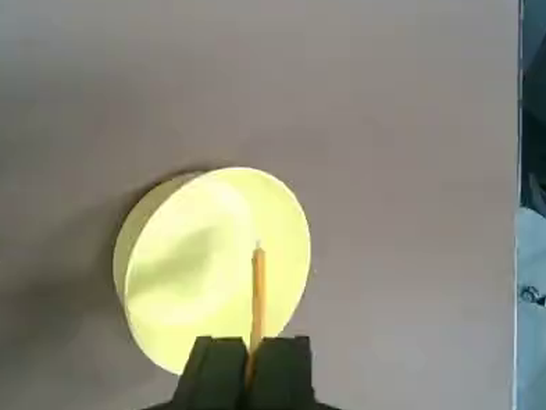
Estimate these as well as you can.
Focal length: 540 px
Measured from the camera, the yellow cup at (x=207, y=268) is 34 centimeters away.
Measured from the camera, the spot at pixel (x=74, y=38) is 26 centimeters away.
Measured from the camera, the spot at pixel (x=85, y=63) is 27 centimeters away.
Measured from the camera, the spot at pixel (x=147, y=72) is 29 centimeters away.
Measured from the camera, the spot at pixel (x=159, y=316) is 32 centimeters away.
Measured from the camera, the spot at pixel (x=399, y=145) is 43 centimeters away.
